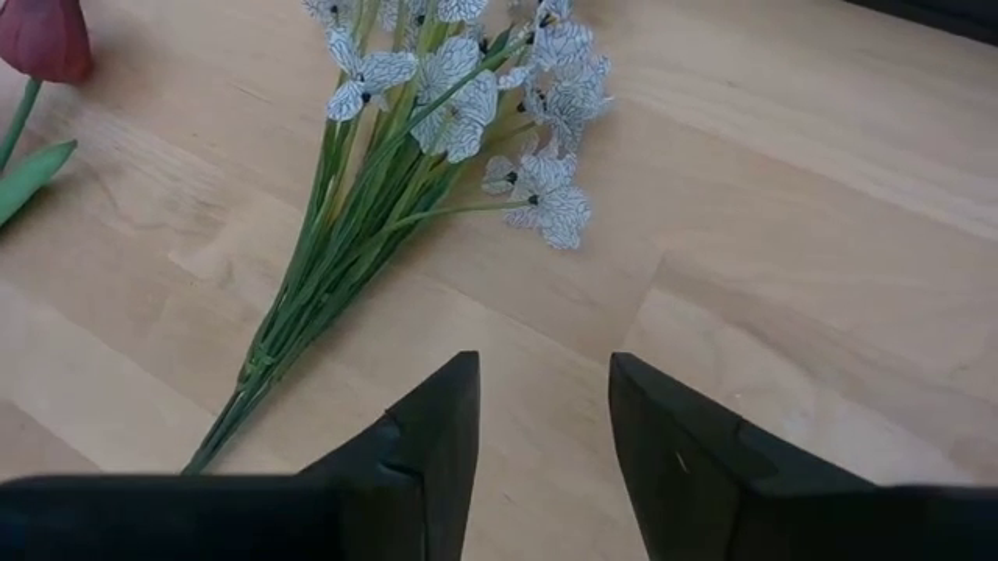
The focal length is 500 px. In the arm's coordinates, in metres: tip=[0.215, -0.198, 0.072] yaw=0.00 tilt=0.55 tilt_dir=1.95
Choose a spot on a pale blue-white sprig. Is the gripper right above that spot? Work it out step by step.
Pale blue-white sprig: pixel (454, 78)
Spot straight below the gripper: (575, 366)
Error right in the image ≈ -0.034 m
Error up in the image ≈ 0.093 m
Image right, in the arm's axes = (cos(yaw), sin(yaw)) = (cos(0.00), sin(0.00)) = (1.000, 0.000)
Image up, in the arm's axes = (-sin(yaw), cos(yaw)) = (0.000, 1.000)
Move = error right * image right + error up * image up = -0.034 * (1.000, 0.000) + 0.093 * (0.000, 1.000) = (-0.034, 0.093) m
Target = tip + move = (0.215, -0.198) + (-0.034, 0.093) = (0.181, -0.105) m
Distance to move = sqrt((-0.034)^2 + 0.093^2) = 0.099 m
Lined up (within 0.02 m)? 0.099 >= 0.02, so no
